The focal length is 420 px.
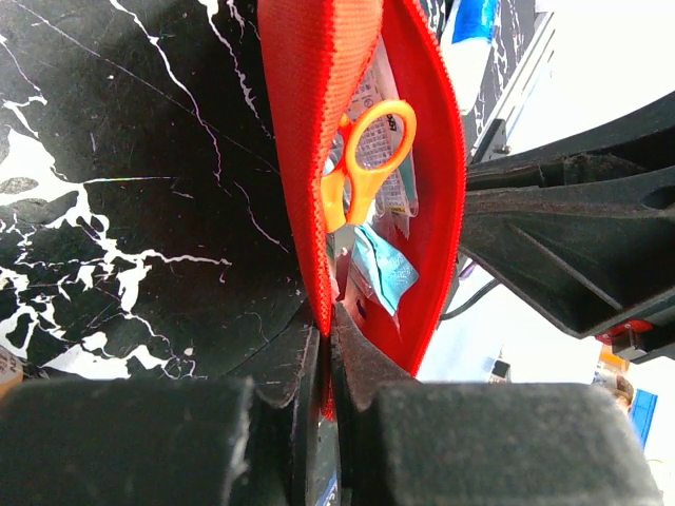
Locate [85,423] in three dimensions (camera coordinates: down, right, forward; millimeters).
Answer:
(13, -19, 31)

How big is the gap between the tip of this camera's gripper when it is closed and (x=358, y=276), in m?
0.02

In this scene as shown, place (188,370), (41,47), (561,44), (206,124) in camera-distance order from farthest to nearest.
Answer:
1. (561,44)
2. (188,370)
3. (206,124)
4. (41,47)

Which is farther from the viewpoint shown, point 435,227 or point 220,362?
point 220,362

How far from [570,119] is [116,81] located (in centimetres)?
67.8

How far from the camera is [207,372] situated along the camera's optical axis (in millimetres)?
195

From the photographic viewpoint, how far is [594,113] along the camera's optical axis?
59.9 cm

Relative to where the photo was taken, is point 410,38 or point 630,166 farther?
point 630,166

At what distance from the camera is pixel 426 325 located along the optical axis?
153 mm

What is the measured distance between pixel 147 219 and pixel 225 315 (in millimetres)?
62

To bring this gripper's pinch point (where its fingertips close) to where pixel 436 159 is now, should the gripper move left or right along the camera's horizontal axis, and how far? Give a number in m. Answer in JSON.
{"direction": "right", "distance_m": 0.037}

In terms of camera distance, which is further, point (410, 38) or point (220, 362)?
point (220, 362)

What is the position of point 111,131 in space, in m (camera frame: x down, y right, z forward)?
(-0.041, -0.072, 0.135)

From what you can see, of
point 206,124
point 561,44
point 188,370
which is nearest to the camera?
point 206,124

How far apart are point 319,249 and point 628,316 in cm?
11.2

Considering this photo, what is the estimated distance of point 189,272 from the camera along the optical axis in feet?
0.57

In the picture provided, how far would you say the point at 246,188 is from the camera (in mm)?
187

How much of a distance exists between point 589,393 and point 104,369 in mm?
162

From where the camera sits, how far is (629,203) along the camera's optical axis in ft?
0.40

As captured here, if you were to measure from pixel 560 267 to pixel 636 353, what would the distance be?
0.04 metres

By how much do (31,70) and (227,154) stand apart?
0.07 metres

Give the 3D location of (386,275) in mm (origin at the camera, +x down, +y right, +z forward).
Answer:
(8, 22, 158)

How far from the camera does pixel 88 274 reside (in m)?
0.14

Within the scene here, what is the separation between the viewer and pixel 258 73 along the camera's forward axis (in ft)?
0.58

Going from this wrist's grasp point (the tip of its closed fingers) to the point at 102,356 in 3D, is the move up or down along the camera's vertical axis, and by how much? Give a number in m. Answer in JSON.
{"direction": "down", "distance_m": 0.018}

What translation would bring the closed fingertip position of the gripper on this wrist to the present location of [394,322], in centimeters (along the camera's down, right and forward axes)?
(0.7, 2.7, 1.3)

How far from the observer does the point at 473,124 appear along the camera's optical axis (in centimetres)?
39.3
